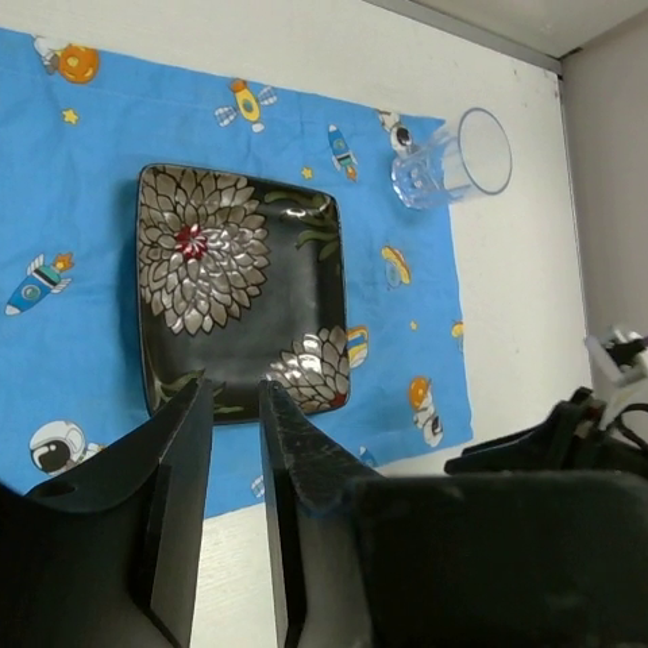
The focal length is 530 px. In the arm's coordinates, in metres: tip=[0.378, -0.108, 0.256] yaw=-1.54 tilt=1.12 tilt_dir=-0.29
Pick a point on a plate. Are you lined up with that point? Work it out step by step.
Plate: at (239, 253)
Going straight down, the gripper lands at: (51, 397)
Offset right in the image ≈ 0.139 m
Offset up in the image ≈ 0.117 m
Image right, in the arm's axes = (cos(yaw), sin(yaw)) = (cos(-1.54), sin(-1.54)) = (0.031, -1.000)
Image up, in the arm's axes = (-sin(yaw), cos(yaw)) = (1.000, 0.031)
Move = offset right * image right + offset up * image up = 0.139 * (0.031, -1.000) + 0.117 * (1.000, 0.031) = (0.121, -0.135) m
Target = tip + move = (0.378, -0.108) + (0.121, -0.135) = (0.499, -0.243) m
Distance to move = sqrt(0.121^2 + (-0.135)^2) = 0.181 m
Lined up (within 0.02 m)? 0.181 >= 0.02, so no
